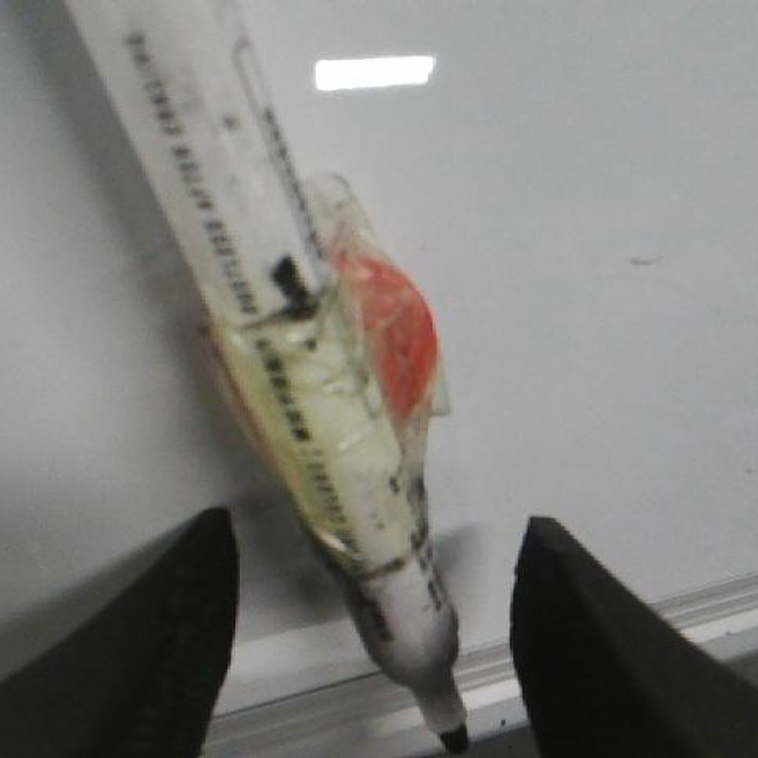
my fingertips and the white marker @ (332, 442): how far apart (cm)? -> About 3.3 cm straight-line.
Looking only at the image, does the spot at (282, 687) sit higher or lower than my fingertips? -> In the image, the spot at (282, 687) appears lower than the fingertips.
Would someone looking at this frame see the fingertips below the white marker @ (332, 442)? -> Yes.
